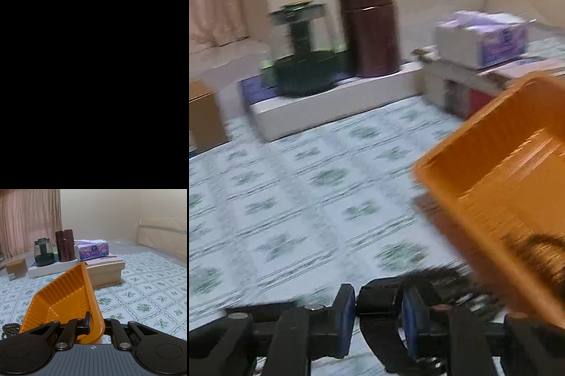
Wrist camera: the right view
Say the depth of the orange tray at (x=552, y=173). Answer in cm.
It's about 37.2 centimeters away.
quick q: the spot at pixel (x=553, y=256) under 60 centimeters from the cam? (Y/N)
Y.
Give an estimate of the distance between the spot at pixel (x=394, y=49) and the orange tray at (x=552, y=173). Answer in cm.
It comes to 41.7 centimeters.
I want to know how far the spot at pixel (x=559, y=40) is from the camera. Answer in cm.
The spot at pixel (x=559, y=40) sits about 120.1 centimeters away.
When you look at this picture and think about how far things are from the camera, which would you say is nearer, the spot at pixel (x=394, y=49) or the spot at pixel (x=562, y=3)?
Going with the spot at pixel (x=394, y=49).
Is the camera more than 200 centimeters away from the spot at pixel (x=260, y=43)? (Y/N)
N.
Who's farther from the camera here, the spot at pixel (x=377, y=112) or the spot at pixel (x=269, y=11)?
I'd go with the spot at pixel (x=269, y=11).
